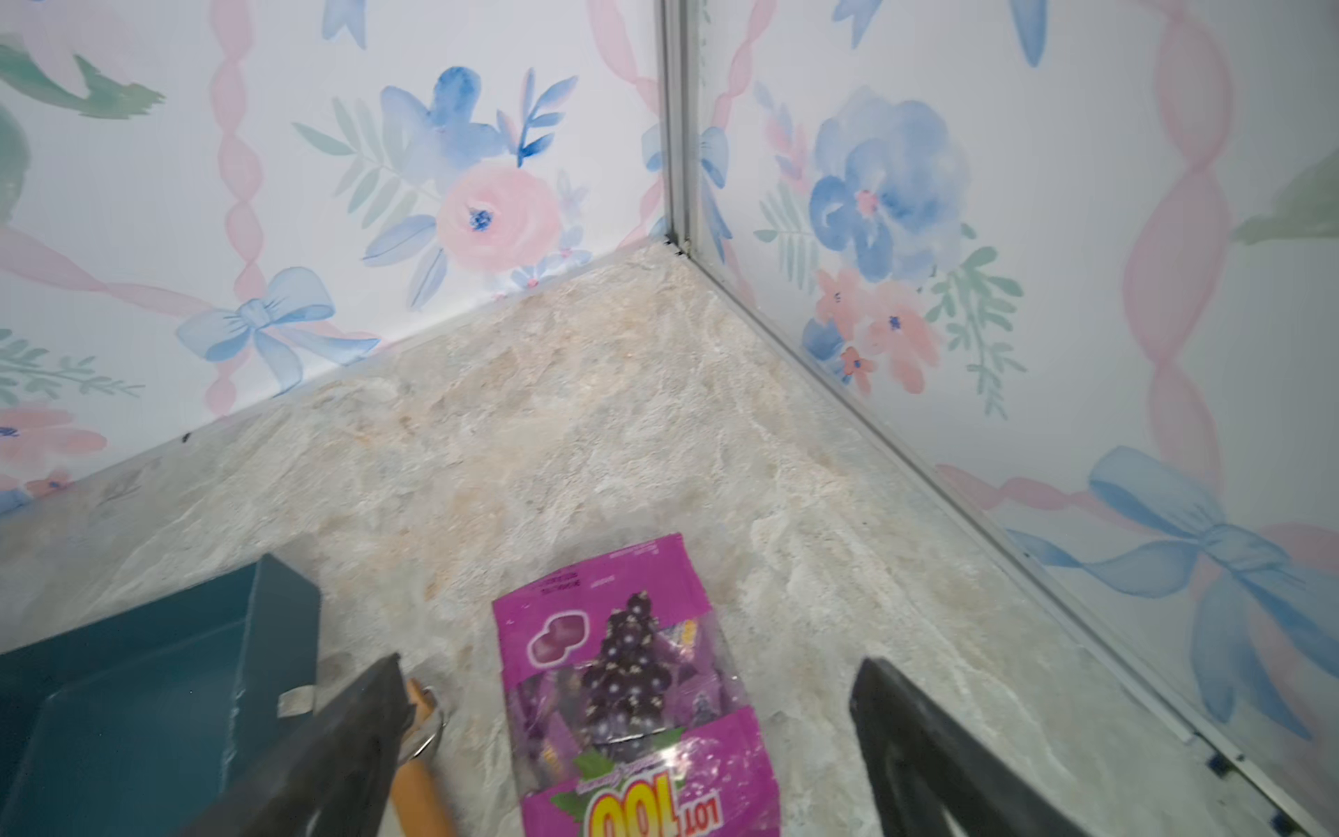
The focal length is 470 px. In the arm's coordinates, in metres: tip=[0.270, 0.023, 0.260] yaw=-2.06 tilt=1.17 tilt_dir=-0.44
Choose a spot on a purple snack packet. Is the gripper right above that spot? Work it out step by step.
Purple snack packet: at (639, 748)
Going straight down, the gripper lands at: (688, 786)
Gap right in the image ≈ -0.025 m
Gap up in the image ≈ 0.015 m
Image right, in the arm's axes = (cos(yaw), sin(yaw)) = (cos(-2.06), sin(-2.06)) = (-0.470, -0.883)
Image up, in the arm's axes = (-sin(yaw), cos(yaw)) = (0.883, -0.470)
Move = gap right × image right + gap up × image up = -0.025 × (-0.470, -0.883) + 0.015 × (0.883, -0.470) = (0.025, 0.015) m
Target = tip + move = (0.270, 0.023) + (0.025, 0.015) = (0.295, 0.038) m
Length of the move = √(0.025² + 0.015²) = 0.029 m
Lined up (within 0.02 m)? 0.029 ≥ 0.02, so no
